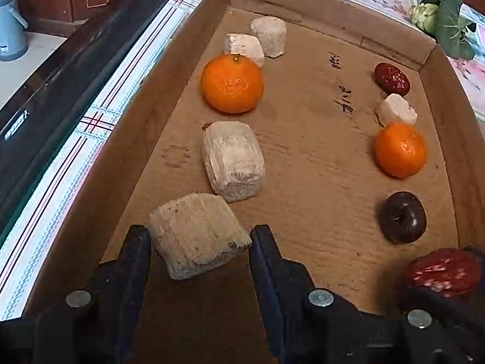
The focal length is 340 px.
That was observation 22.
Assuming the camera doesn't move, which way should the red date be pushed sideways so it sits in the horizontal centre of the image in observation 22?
Left

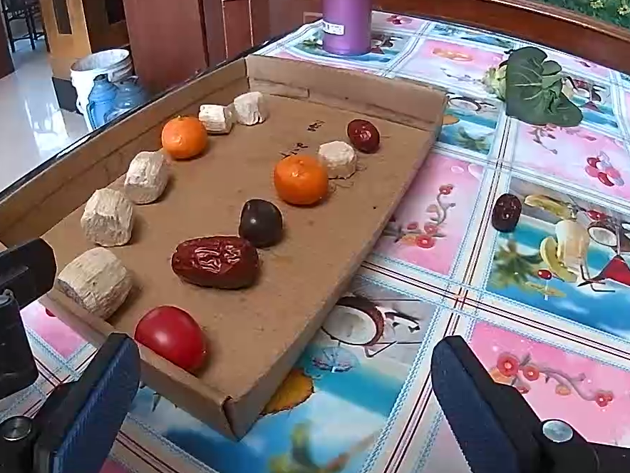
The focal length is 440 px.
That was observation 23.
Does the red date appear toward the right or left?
Left

